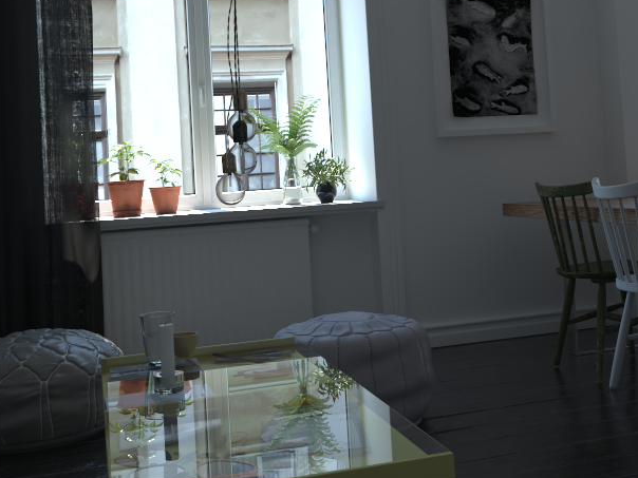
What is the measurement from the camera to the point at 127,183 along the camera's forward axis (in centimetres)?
458

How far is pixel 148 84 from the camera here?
4904 millimetres

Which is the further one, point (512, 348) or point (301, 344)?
point (301, 344)

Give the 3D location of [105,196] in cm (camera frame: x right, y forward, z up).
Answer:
(-110, 489, 22)

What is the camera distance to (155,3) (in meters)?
4.89

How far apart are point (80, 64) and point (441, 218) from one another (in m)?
1.93

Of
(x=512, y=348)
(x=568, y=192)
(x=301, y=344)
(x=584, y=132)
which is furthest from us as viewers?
(x=301, y=344)

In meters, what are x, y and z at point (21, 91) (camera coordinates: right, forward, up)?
(-1.31, 4.18, 0.66)

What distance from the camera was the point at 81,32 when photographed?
4.18 m

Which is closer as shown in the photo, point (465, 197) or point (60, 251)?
point (60, 251)

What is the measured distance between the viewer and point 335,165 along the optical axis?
4757 millimetres

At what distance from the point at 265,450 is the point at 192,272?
4430mm

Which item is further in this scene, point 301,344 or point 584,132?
point 301,344

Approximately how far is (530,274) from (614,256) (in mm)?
1402

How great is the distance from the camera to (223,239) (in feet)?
15.0

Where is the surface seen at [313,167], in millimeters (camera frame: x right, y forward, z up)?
(-29, 4798, 371)

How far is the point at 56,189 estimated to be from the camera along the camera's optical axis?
4247 mm

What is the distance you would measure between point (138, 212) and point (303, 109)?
3.55 feet

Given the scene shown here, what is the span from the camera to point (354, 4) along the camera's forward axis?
4.81m

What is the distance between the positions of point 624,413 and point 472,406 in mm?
568

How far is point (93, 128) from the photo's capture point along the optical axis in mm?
4277

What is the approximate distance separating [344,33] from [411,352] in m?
2.28

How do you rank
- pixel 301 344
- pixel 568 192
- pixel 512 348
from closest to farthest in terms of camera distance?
pixel 568 192 → pixel 512 348 → pixel 301 344
